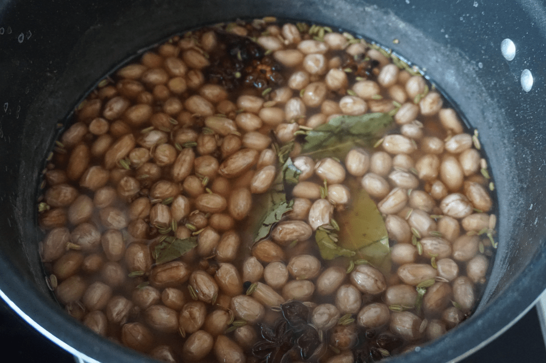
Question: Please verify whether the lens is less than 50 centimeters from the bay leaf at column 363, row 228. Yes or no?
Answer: yes

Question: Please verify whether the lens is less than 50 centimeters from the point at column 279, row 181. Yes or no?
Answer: yes

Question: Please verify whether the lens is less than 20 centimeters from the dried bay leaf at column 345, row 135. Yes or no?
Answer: no

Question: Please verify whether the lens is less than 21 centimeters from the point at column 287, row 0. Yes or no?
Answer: no

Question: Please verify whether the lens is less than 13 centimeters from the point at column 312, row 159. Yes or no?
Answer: no

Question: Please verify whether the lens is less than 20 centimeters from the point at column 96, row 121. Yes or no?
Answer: no

